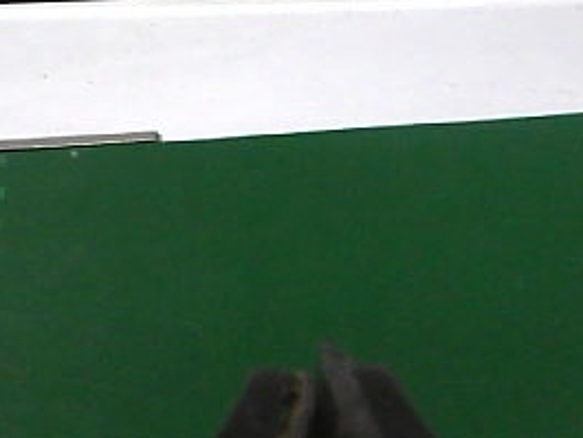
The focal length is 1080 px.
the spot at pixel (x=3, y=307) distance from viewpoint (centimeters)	34.1
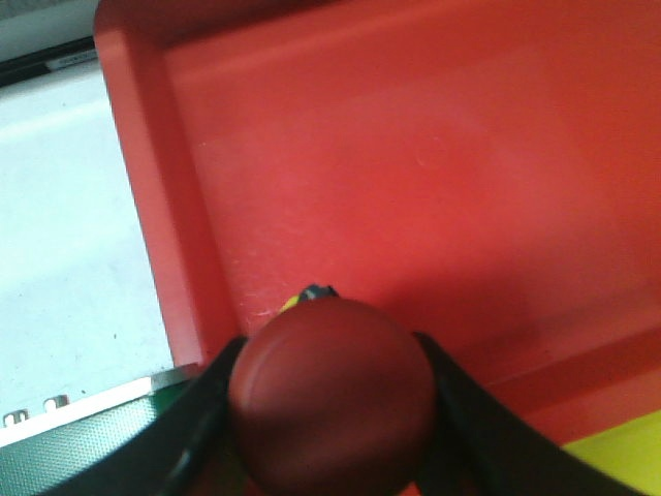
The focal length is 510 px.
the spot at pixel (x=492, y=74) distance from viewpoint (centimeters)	26.3
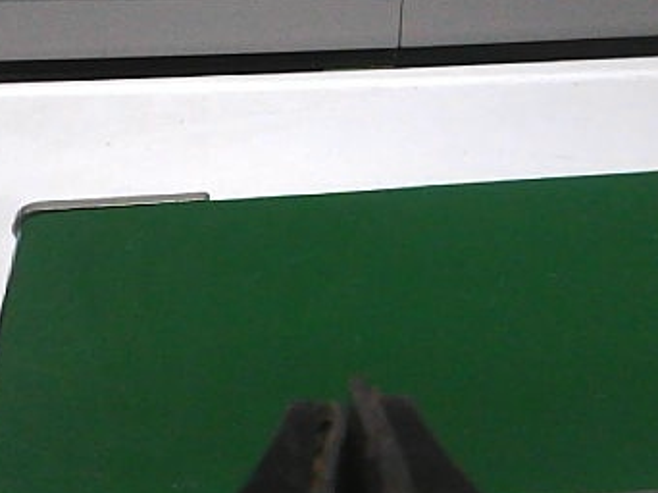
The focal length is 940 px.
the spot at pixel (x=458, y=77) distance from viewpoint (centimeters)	57.1
